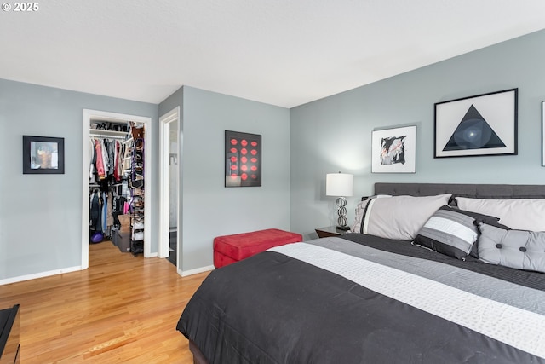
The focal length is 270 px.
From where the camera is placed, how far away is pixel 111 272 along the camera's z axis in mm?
3486

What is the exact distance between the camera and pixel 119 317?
2.38 m

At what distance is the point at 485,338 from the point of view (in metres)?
0.89

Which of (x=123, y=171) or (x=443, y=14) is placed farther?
(x=123, y=171)

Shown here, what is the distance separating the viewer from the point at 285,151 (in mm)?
4438

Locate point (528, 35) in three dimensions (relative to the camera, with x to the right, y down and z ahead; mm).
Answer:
(2053, -1175, 2131)

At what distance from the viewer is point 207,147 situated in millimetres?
3555

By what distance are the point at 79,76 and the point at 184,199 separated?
180 cm

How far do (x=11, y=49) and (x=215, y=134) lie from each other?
6.78ft

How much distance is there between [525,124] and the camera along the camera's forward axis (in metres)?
2.15

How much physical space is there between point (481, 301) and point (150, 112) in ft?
14.4

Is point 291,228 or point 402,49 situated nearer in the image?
point 402,49

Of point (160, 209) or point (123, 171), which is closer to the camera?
point (160, 209)

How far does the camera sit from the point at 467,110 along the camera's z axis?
2.44 m

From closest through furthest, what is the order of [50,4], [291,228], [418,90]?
1. [50,4]
2. [418,90]
3. [291,228]

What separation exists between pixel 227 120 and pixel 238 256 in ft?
6.12

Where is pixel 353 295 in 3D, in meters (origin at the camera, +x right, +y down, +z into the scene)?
(0.37, 0.52, 1.21)

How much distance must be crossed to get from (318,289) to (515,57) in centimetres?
253

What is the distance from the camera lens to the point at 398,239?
2.28 metres

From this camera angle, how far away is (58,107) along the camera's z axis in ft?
11.2

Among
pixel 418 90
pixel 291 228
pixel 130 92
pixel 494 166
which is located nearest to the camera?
pixel 494 166

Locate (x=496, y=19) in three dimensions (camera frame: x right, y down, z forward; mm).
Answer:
(1632, -1188, 1939)

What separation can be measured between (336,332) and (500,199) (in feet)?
6.41
